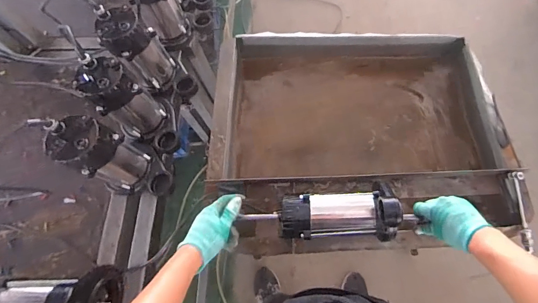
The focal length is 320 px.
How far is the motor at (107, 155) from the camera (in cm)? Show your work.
Edge pixels: (41, 121), (169, 187)
Actual span ≈ 29.1 cm
Apparent span = √((169 - 41)² + (187 - 121)²) = 144 px
Depth = focal length × actual span / apparent span = 320 × 29.1 / 144 = 64.7 cm
